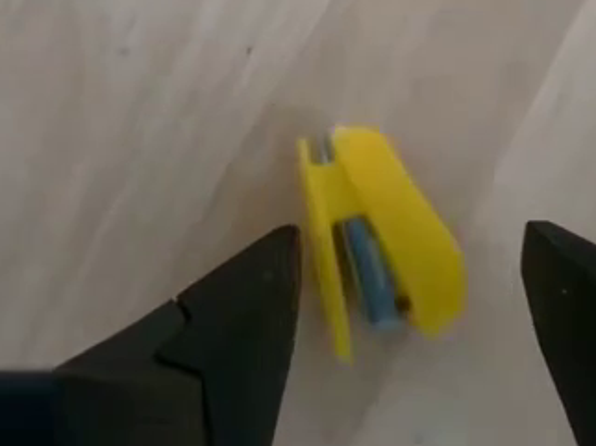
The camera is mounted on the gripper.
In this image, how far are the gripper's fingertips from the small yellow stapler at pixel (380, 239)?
0.6 centimetres

